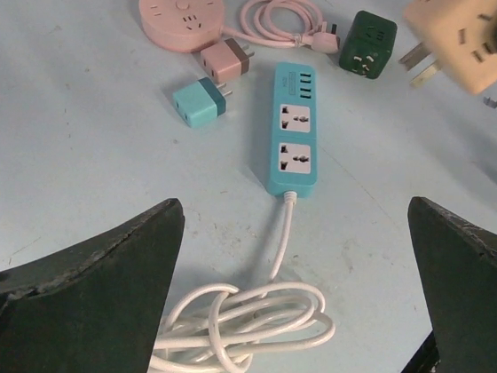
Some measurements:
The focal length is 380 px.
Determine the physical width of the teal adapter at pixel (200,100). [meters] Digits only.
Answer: 0.049
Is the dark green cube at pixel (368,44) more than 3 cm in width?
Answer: yes
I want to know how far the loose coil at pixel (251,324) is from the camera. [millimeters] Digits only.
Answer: 326
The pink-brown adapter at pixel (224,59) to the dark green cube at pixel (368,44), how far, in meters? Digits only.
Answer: 0.175
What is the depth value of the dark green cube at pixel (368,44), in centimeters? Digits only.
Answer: 46.7
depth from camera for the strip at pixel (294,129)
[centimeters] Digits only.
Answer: 41.4
